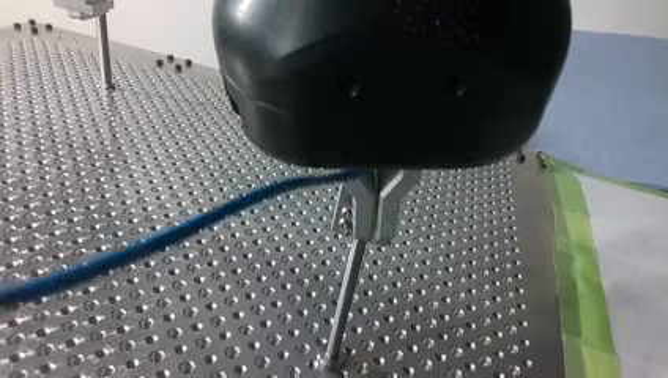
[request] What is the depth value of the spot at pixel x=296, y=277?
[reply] 36.9 cm.
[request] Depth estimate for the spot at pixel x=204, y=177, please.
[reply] 47.0 cm.
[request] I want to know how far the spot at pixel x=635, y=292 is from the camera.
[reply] 43.9 cm.
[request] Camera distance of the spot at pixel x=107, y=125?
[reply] 52.4 cm.
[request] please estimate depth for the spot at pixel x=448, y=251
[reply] 43.3 cm.
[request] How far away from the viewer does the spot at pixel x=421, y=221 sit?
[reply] 46.8 cm.
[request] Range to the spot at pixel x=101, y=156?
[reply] 46.8 cm.
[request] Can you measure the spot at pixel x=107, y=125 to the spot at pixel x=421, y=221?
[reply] 35.2 cm.
